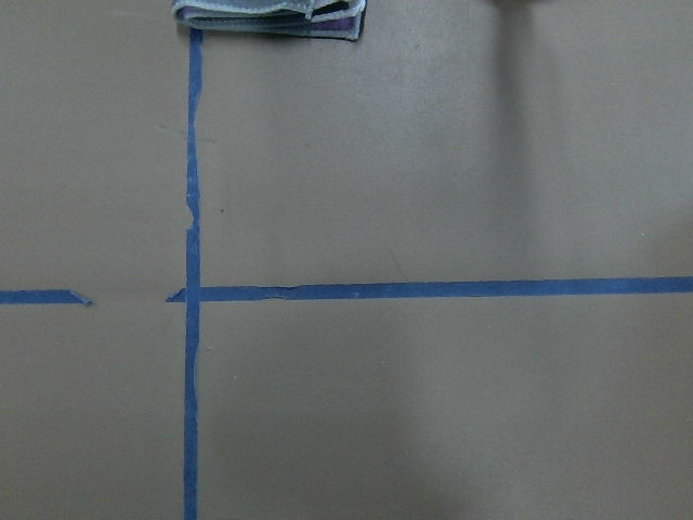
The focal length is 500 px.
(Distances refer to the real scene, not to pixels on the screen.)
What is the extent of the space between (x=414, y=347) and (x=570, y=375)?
10.0 centimetres

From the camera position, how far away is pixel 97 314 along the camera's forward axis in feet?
1.157

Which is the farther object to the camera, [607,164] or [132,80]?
[132,80]

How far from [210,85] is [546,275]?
26.5cm

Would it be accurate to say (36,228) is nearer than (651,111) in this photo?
No

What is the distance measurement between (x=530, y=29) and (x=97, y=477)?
424 millimetres

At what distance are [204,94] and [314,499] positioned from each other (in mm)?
288

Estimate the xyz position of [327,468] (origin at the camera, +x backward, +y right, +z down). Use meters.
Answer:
(-0.331, -0.013, 0.139)

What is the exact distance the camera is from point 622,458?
12.32 inches

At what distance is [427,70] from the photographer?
341 mm

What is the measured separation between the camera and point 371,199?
0.339m

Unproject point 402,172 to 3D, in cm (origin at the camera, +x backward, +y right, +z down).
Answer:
(-33.8, 3.7, -5.8)

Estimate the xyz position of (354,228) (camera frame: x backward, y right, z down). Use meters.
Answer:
(-0.339, 0.005, -0.021)

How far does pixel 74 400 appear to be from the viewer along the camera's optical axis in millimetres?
351

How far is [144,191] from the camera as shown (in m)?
0.355

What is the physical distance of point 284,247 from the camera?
0.343 meters

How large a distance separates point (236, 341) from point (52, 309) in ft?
0.449

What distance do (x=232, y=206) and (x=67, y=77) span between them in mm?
159

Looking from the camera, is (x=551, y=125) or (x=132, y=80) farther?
(x=132, y=80)

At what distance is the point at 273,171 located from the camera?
0.347 meters

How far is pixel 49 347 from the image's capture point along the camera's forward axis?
0.355m
